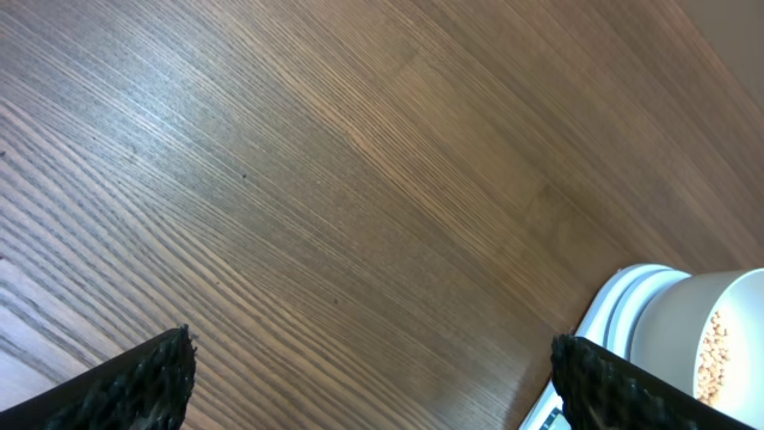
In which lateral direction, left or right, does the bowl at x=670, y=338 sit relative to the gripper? right
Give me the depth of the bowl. 0.283 meters
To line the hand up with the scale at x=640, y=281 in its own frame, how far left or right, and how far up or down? 0.229 meters to the right / 0.130 meters down
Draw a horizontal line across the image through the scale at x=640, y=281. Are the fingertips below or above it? below
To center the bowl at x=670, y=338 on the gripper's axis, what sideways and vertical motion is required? 0.213 meters to the right / 0.133 meters down
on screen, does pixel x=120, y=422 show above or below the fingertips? below
